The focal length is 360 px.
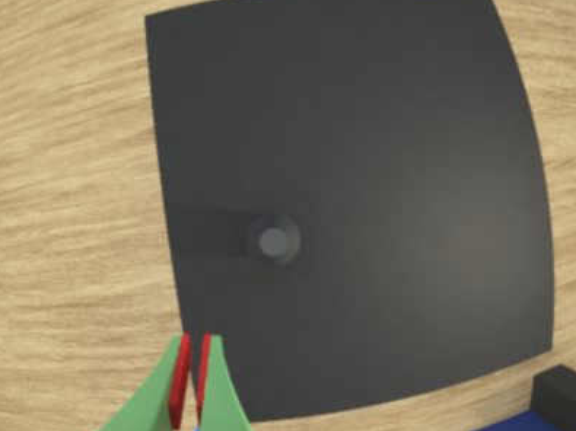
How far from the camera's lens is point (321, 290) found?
579 millimetres

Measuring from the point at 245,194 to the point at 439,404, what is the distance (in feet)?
4.624

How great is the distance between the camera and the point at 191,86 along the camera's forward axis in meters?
0.577

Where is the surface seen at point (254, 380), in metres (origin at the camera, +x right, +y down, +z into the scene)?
(-0.050, 0.281, 0.570)

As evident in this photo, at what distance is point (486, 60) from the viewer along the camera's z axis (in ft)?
1.984

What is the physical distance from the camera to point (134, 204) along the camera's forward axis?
1344 mm

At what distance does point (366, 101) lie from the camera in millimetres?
590

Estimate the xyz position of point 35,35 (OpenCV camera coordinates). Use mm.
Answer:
(-1220, -928, 1337)

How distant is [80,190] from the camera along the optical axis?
133.4cm

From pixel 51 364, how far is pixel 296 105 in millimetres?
1566

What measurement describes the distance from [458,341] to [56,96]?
1.725 m

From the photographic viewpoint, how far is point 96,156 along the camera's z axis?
1340mm

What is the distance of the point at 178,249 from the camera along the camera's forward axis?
57.0 centimetres

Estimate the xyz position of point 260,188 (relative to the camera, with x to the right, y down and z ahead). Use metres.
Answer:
(-0.044, -0.043, 0.578)

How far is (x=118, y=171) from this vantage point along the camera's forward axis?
1343mm

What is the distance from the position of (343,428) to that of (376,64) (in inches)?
55.16

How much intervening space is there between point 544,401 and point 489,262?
4.509 ft

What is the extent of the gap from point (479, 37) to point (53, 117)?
63.35 inches
